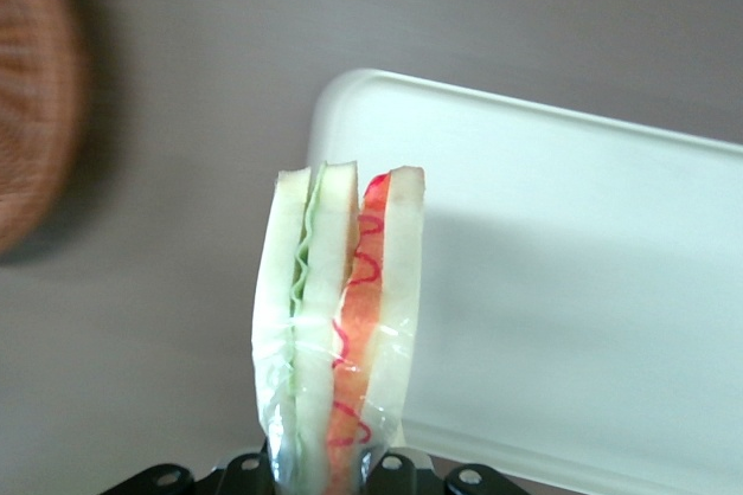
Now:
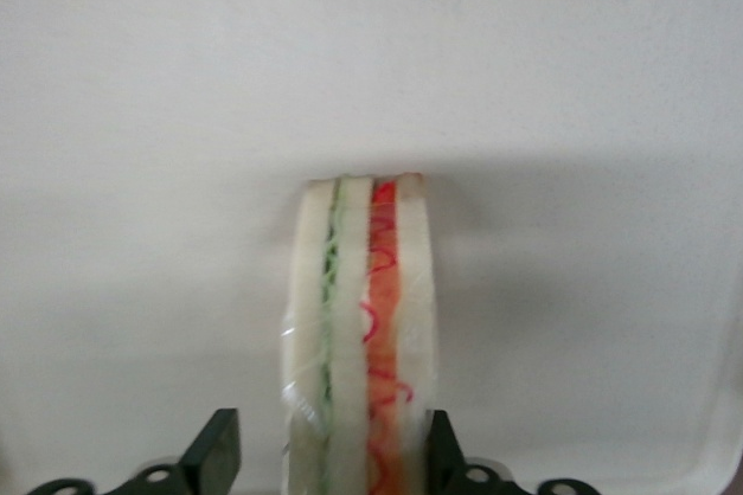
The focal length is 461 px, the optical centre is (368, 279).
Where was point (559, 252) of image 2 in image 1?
[701, 330]
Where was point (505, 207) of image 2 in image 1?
[677, 294]
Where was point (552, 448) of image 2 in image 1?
[652, 455]
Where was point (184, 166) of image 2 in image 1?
[495, 219]
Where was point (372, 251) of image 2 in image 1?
moved
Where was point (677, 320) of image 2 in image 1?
out of view
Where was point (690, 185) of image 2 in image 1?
out of view
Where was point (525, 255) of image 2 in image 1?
[679, 325]
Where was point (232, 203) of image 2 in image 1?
[514, 247]
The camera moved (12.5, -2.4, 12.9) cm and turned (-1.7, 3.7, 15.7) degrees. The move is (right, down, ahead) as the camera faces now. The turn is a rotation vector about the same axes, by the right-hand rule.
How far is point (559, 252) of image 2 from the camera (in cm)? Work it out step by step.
In image 1: (701, 330)
Lens distortion: small
Corrected for the turn = (701, 330) rotated by (1.7, -3.7, -15.7) degrees = (657, 230)
Disparity in x = 657 − 559 = 98 px
Pixels from centre = 657 − 368 = 289 px
Depth = (focal length × move right − pixels from centre × move ahead) / disparity = (461 × 12.5 − 289 × 12.9) / 98 = (5762.5 − 3728.1) / 98 = 2034.4 / 98 = 20.8 cm
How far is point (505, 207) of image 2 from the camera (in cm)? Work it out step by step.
In image 1: (677, 294)
Lens distortion: small
Corrected for the turn = (677, 294) rotated by (1.7, -3.7, -15.7) degrees = (628, 203)
Disparity in x = 628 − 505 = 123 px
Pixels from centre = 628 − 368 = 260 px
Depth = (focal length × move right − pixels from centre × move ahead) / disparity = (461 × 12.5 − 260 × 12.9) / 123 = (5762.5 − 3354) / 123 = 2408.5 / 123 = 19.6 cm
